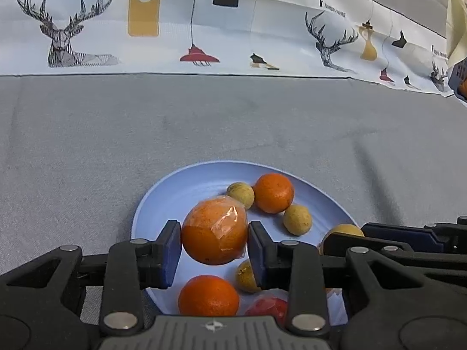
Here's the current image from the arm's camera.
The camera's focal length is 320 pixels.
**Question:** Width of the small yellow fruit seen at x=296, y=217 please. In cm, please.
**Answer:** It's about 2.5 centimetres across.

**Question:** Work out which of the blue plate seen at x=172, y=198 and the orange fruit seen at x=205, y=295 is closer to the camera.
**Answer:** The orange fruit is in front.

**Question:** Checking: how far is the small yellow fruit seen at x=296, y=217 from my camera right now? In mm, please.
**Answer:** About 273 millimetres.

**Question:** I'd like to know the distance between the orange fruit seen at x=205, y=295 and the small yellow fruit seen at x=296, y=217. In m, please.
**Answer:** Estimated: 0.123 metres.

